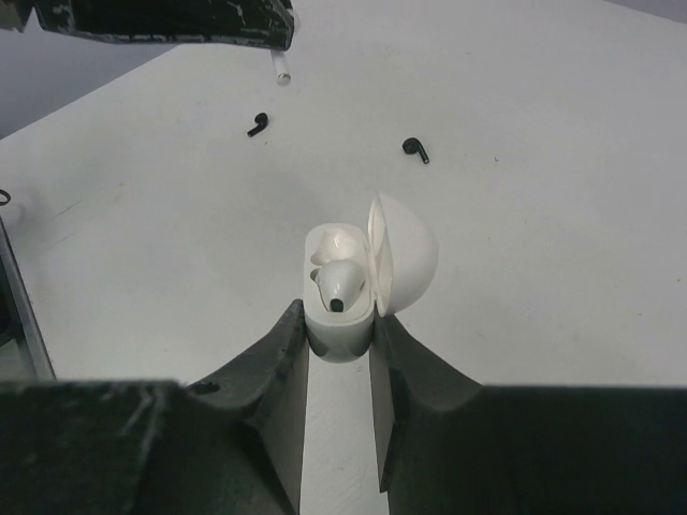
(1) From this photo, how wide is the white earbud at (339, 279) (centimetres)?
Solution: 1.3 cm
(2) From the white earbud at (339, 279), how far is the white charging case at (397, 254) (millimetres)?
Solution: 18 mm
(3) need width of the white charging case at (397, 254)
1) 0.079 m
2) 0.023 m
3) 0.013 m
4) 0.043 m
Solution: 4
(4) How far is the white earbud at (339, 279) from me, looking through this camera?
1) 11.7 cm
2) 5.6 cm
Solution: 1
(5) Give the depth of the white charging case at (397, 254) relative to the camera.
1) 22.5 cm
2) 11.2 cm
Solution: 2
